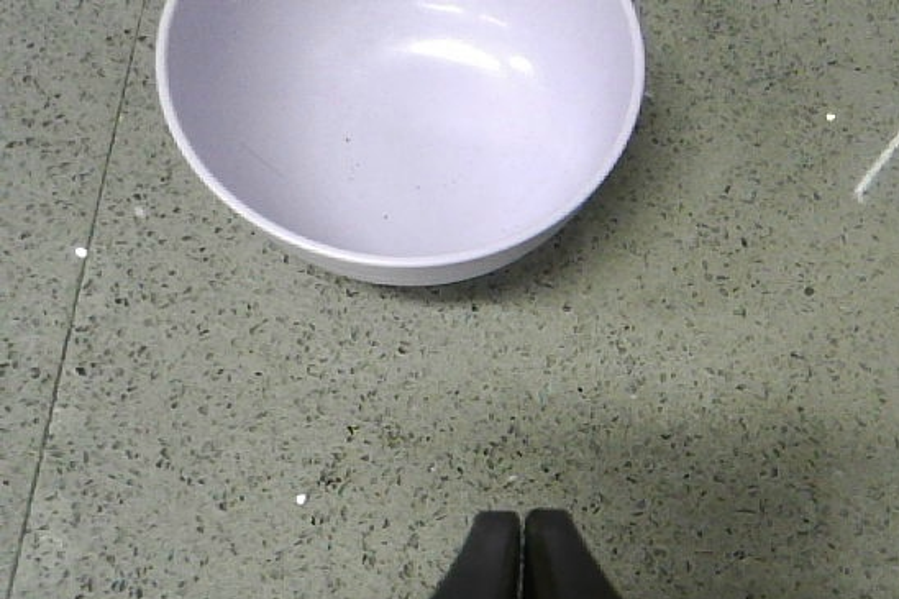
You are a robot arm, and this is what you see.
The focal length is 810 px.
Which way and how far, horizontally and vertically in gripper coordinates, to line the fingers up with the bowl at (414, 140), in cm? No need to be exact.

Aligning the claw with the bowl at (414, 140) in the tool frame takes 3 centimeters to the left and 4 centimeters up.

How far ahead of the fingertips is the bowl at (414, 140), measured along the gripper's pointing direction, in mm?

Something like 181 millimeters.

